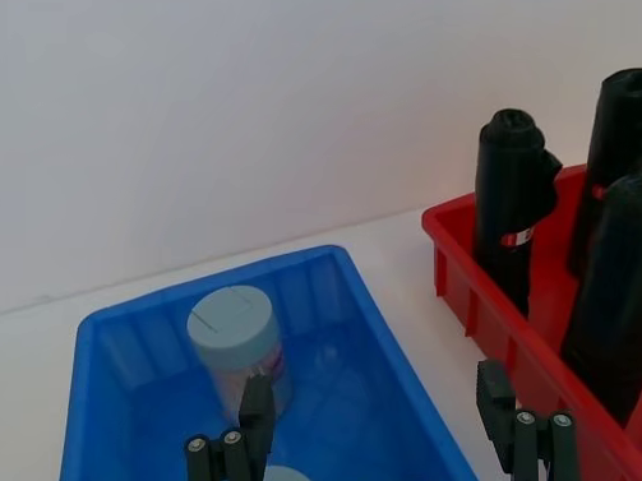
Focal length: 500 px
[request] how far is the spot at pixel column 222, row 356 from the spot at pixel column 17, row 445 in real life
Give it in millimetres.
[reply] 172 millimetres.
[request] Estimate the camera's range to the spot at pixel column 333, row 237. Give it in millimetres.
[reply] 478 millimetres.
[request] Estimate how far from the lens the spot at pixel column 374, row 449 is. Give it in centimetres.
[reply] 30.5 centimetres.
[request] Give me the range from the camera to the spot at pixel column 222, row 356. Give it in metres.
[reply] 0.283 metres.
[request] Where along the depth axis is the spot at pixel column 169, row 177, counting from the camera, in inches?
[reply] 15.8 inches.
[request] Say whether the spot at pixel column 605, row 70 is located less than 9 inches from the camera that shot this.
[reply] Nope.
